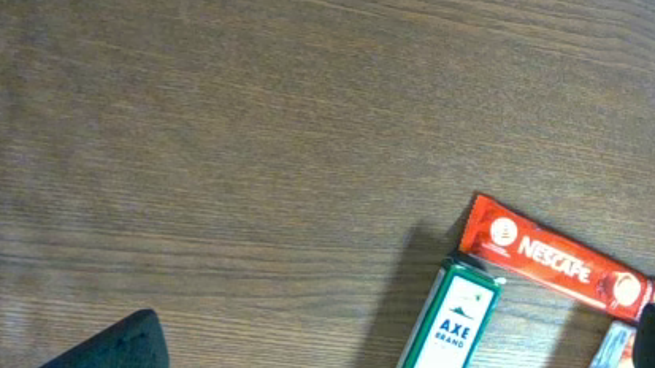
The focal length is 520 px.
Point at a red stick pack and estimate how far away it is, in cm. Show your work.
Position in the image: (506, 240)
Edges: (569, 293), (588, 248)
Span in the image = √((588 − 569)² + (293 − 248)²) = 49 px
Real span ≈ 2.9 cm
Depth = focal length × real span ÷ span in the image = 520 × 2.9 ÷ 49 = 30.8 cm
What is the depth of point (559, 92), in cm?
31.1
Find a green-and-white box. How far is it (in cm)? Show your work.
Position in the image: (457, 310)
Edges: (409, 340), (464, 364)
Span in the image = √((464 − 409)² + (364 − 340)²) = 60 px
Real span ≈ 3.2 cm
Depth = focal length × real span ÷ span in the image = 520 × 3.2 ÷ 60 = 27.7 cm
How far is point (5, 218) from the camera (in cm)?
25.6
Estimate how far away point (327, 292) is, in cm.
28.4
